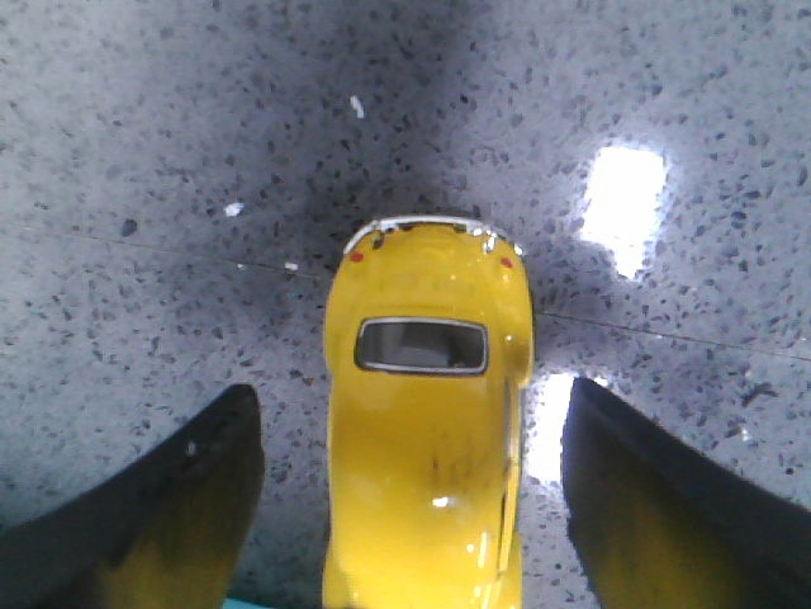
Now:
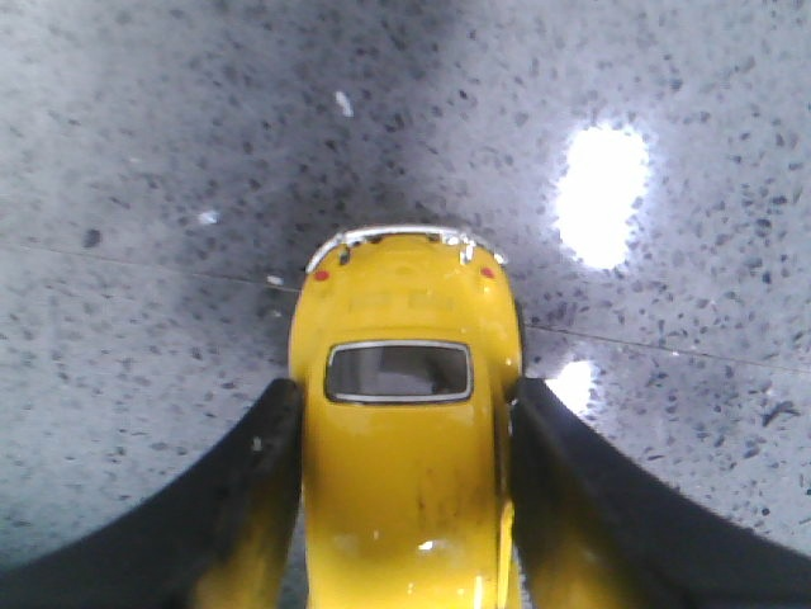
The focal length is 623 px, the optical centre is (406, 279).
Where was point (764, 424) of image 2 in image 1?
[744, 404]
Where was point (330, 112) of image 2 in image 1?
[344, 114]
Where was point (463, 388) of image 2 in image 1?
moved
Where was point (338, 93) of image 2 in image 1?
[352, 97]
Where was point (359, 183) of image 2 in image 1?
[369, 178]
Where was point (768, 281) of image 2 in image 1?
[745, 269]
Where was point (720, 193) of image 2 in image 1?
[698, 188]
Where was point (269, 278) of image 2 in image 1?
[286, 264]
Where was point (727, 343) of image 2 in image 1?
[708, 327]
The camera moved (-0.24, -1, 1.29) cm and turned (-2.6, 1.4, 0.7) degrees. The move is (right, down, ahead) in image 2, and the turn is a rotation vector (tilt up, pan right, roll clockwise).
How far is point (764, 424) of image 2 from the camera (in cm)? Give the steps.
Match in image 1: (744, 404)
Lens distortion: small
Corrected for the turn = (744, 404) rotated by (2.6, -1.4, -0.7) degrees = (723, 369)
Shift in y = 369 - 424 = -55 px
Pixels from centre = 369 - 279 = 90 px
Depth = (focal length × move down - pixels from centre × move ahead) / shift = (623 × (-1) - 90 × 1.29) / (-55) = (-623 - 116.1) / (-55) = -739.1 / (-55) = 13.4 cm
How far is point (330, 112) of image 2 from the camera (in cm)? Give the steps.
Match in image 1: (344, 114)
Lens distortion: small
Corrected for the turn = (344, 114) rotated by (2.6, -1.4, -0.7) degrees = (325, 84)
Shift in y = 84 - 112 = -28 px
Pixels from centre = 84 - 279 = -195 px
Depth = (focal length × move down - pixels from centre × move ahead) / shift = (623 × (-1) - (-195) × 1.29) / (-28) = (-623 - (-251.55)) / (-28) = -371.45 / (-28) = 13.3 cm
